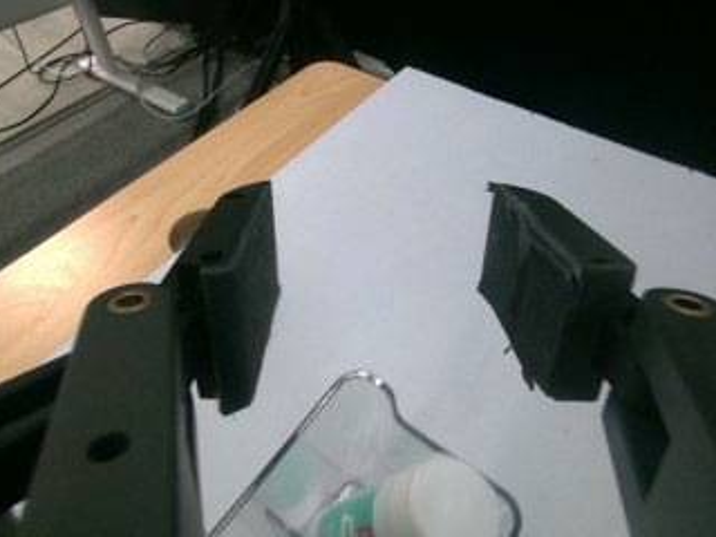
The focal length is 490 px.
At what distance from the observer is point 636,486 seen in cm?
7.2

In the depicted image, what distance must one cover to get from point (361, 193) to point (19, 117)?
1594 mm

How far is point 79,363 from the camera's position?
0.063 meters

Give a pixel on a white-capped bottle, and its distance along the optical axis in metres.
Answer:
(430, 502), 0.129 metres

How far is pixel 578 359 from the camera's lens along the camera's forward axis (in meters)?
0.089

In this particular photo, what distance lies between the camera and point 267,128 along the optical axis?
423 mm

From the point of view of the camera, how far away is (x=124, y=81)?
153.6cm

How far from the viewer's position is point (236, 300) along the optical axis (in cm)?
8.3

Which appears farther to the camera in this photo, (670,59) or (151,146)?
(151,146)

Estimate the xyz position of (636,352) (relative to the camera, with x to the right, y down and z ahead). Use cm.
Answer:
(4.5, 1.3, 7.8)

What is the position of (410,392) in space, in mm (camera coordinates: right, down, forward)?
(27, 63, 248)

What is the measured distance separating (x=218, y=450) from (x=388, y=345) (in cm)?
10.1

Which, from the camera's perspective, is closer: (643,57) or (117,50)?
(643,57)

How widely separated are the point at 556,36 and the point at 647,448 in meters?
0.852

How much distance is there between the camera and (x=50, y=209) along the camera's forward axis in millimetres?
1229

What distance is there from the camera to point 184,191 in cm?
36.8

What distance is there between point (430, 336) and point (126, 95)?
1.637m

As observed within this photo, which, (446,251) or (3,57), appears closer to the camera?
(446,251)
